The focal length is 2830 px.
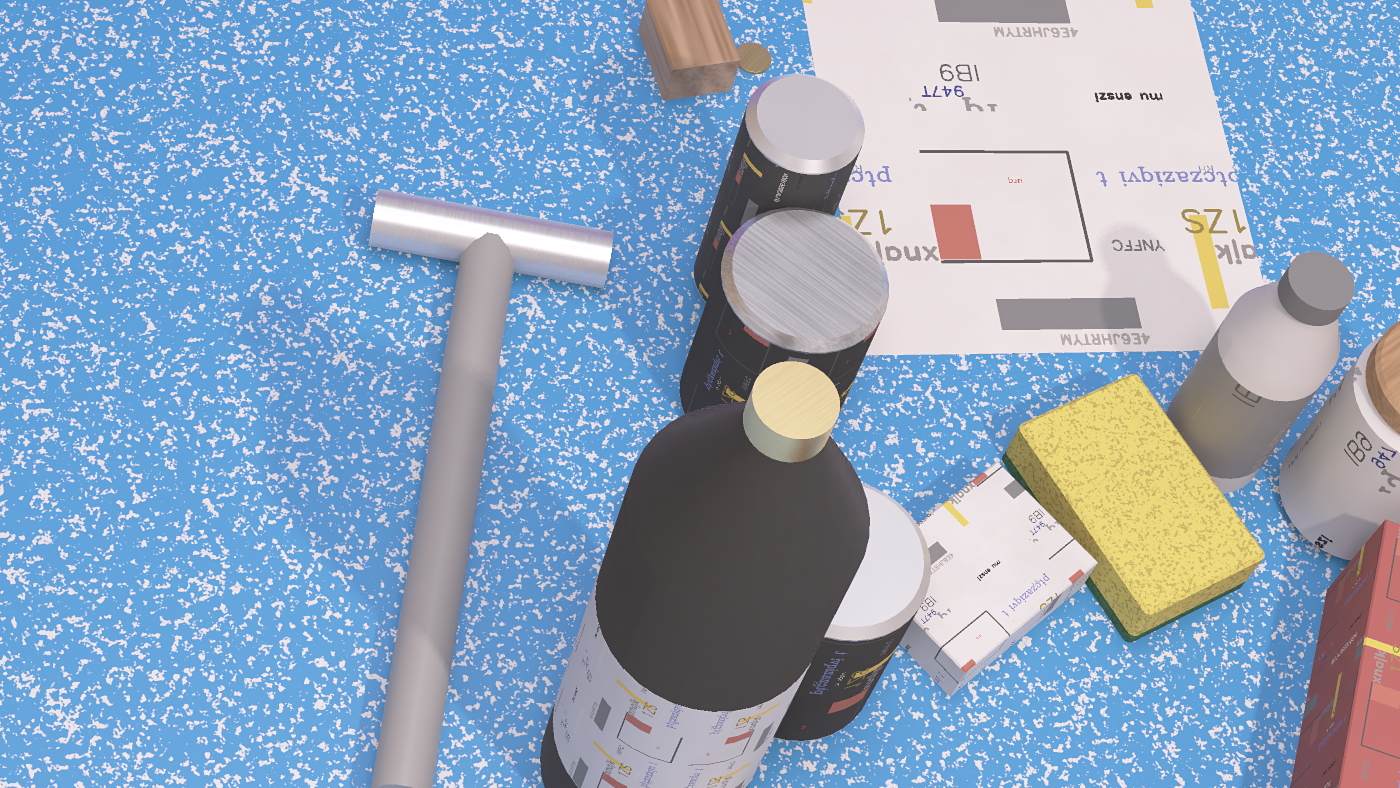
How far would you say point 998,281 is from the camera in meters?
1.367

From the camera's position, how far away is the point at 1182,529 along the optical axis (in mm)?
1276

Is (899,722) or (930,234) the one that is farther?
(930,234)

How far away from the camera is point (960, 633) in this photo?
123.5 centimetres

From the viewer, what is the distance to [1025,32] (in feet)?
4.754

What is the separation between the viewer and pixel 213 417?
125.1 cm

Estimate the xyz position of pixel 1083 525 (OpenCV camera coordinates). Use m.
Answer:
(0.172, 0.059, 1.271)

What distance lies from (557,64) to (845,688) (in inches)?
14.77

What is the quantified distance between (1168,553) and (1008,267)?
0.179 metres

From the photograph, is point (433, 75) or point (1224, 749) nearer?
point (1224, 749)

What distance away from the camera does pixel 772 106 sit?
1.226m

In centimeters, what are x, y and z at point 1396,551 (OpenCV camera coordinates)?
(30.6, 6.9, 124.3)

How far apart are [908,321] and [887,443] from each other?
2.72 inches

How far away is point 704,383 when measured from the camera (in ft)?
4.126

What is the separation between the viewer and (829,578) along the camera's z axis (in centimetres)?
99.0

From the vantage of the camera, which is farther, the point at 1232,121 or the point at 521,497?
the point at 1232,121

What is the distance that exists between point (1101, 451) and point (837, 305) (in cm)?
16.2

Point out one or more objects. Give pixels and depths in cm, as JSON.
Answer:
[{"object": "hammer", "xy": [458, 440], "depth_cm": 123.9}]
